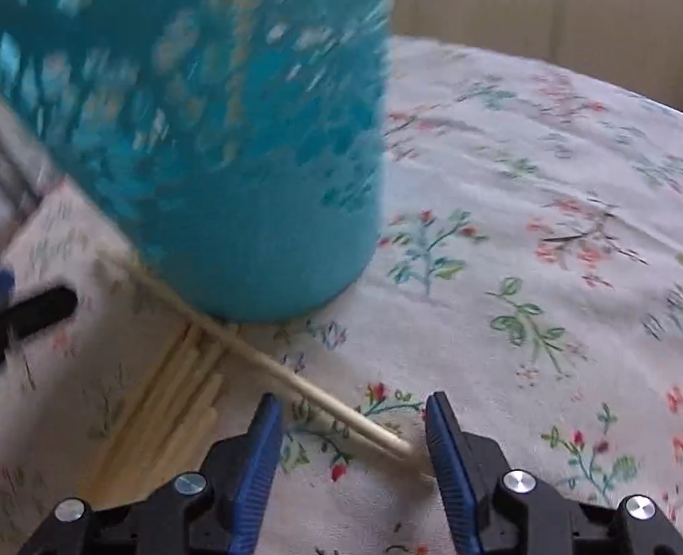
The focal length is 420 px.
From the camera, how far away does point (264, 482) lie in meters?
0.091

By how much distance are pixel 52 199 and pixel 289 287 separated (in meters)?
0.217

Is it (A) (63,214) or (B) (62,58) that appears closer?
(B) (62,58)

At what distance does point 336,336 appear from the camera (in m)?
0.150

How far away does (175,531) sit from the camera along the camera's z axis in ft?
0.200

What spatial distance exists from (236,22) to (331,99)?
1.34 inches

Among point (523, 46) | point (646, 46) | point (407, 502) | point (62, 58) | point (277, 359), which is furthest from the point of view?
point (523, 46)

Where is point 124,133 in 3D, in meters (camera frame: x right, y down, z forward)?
(-0.047, -0.032, 0.077)

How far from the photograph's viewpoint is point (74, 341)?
165 millimetres

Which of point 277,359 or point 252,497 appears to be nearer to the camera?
point 252,497

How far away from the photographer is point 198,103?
77 millimetres

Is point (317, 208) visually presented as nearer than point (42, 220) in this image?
Yes

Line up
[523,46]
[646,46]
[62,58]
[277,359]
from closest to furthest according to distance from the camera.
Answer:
[62,58]
[277,359]
[646,46]
[523,46]

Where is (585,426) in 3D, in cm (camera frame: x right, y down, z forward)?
(8.1, 4.9, 11.4)

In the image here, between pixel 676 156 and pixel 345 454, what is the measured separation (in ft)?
0.809

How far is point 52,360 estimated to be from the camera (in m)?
0.161

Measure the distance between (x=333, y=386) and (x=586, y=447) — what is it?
0.295ft

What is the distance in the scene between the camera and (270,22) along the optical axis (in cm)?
7.0

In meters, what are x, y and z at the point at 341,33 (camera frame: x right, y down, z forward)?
(0.000, -0.056, 0.084)

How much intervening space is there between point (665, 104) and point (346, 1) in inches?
41.31

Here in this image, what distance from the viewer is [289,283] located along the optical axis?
14.1 cm

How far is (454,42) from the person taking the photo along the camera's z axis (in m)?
0.939

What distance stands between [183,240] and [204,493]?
70 millimetres
